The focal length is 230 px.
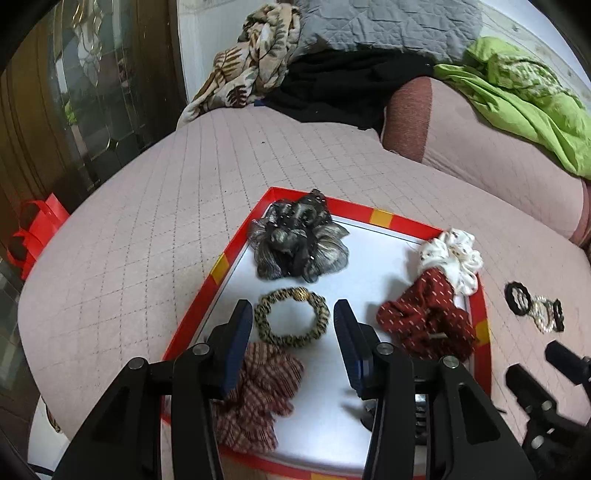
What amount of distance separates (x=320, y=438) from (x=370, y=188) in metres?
0.33

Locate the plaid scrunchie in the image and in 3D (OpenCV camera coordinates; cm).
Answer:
[259, 391], at (-2.3, 9.3, 12.3)

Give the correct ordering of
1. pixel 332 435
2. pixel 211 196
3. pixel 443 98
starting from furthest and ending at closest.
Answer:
1. pixel 443 98
2. pixel 211 196
3. pixel 332 435

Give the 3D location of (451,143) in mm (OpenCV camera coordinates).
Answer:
(362, -239, 392)

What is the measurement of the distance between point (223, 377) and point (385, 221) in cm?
24.4

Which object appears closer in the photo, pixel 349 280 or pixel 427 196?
pixel 349 280

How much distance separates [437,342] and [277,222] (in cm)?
17.2

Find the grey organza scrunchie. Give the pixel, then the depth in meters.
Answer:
(300,246), 0.186 meters

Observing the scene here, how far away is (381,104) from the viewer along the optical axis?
1.528 ft

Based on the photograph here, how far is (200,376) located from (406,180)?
0.42 metres

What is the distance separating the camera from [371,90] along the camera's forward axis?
0.44 m

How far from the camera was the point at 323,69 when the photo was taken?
457 millimetres

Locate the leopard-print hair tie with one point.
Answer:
[293,316]

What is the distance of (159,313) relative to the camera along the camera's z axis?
18.7 centimetres

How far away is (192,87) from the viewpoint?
78.0 cm

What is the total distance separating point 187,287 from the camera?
8.26 inches

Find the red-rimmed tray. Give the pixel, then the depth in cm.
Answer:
(222, 264), 19.8 cm

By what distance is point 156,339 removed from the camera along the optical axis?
6.65 inches

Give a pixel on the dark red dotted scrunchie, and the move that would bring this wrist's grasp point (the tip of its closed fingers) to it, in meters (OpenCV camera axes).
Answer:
(425, 318), offset (0.105, 0.022, 0.024)

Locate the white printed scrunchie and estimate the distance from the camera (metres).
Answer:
[453, 259], 0.178 metres

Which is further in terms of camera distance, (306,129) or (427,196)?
(306,129)

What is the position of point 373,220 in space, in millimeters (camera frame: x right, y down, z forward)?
(94, -32, 260)

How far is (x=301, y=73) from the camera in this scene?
485mm
